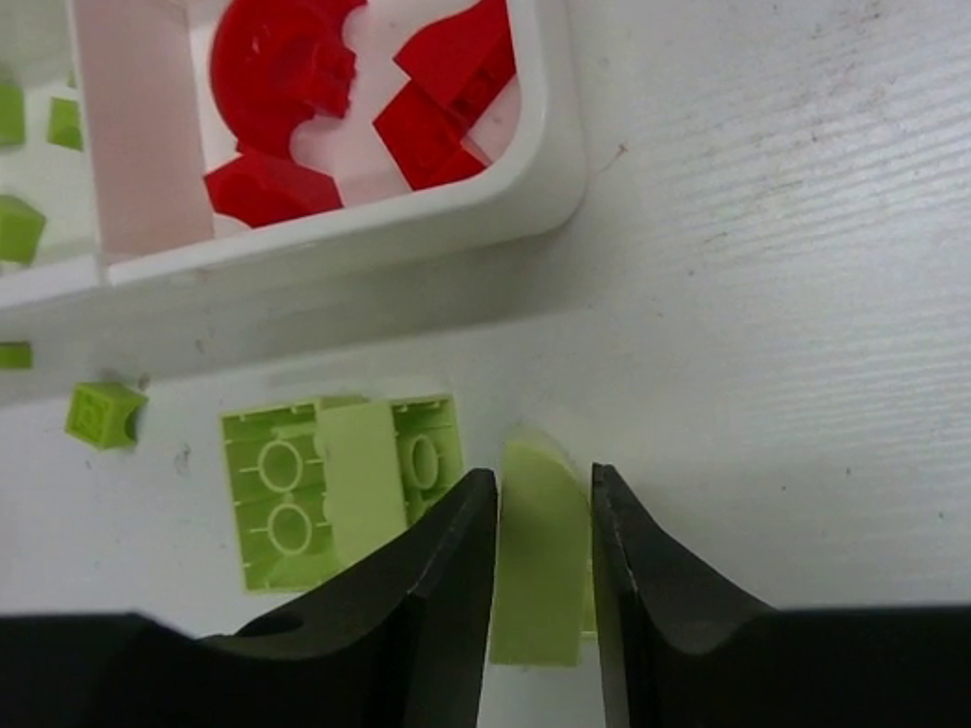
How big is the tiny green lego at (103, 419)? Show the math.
Real size ≈ 2.0 cm
Edge pixels: (97, 448), (113, 382)
Apparent size = √((113 − 97)² + (448 − 382)²) = 68 px
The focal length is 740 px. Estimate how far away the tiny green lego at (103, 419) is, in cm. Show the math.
Depth = focal length × real size ÷ apparent size = 740 × 2.0 ÷ 68 = 21.8 cm
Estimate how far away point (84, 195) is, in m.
0.222
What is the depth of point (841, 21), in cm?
15.9
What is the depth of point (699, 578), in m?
0.088
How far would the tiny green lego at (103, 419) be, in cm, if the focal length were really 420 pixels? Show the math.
Depth = focal length × real size ÷ apparent size = 420 × 2.0 ÷ 68 = 12.4 cm
